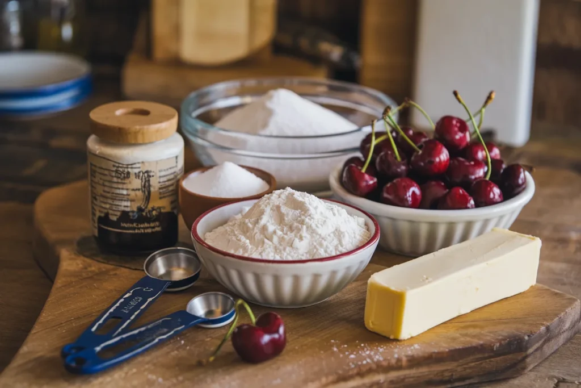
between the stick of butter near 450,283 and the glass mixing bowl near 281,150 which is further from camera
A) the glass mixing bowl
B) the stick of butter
A) the glass mixing bowl
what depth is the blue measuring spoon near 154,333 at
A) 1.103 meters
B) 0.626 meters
B) 0.626 meters
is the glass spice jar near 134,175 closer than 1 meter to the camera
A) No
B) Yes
B) Yes
